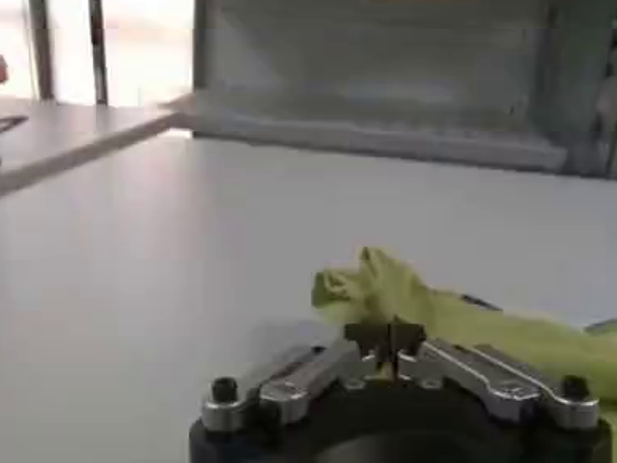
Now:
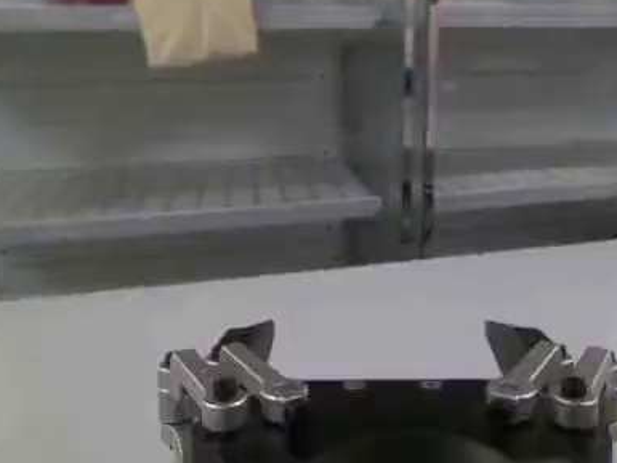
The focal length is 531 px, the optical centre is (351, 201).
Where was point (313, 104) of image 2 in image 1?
[510, 60]
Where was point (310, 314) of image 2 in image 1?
[477, 191]
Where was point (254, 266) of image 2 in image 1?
hidden
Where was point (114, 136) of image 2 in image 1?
[323, 66]
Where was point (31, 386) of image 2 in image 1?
[250, 185]
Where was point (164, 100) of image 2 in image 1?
[371, 38]
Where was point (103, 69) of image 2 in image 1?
[324, 4]
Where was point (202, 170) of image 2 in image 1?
[393, 107]
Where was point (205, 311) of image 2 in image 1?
[386, 174]
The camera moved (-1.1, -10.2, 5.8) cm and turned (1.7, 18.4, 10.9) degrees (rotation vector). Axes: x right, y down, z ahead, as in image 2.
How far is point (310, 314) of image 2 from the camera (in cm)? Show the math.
Match in image 1: (477, 191)
Lens distortion: small
Without the rotation = (477, 191) rotated by (-1.7, -18.4, -10.9) degrees = (302, 200)
Shift in y = 200 − 314 = -114 px
Pixels from centre = 200 − 201 = -1 px
Depth = (focal length × move down − pixels from centre × move ahead) ÷ shift = (531 × (-10.2) − (-1) × 5.8) ÷ (-114) = (-5416.2 − (-5.8)) ÷ (-114) = -5410.4 ÷ (-114) = 47.5 cm
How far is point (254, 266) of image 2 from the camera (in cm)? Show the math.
Match in image 1: hidden, so can't triangulate
Depth ≈ 135.9 cm
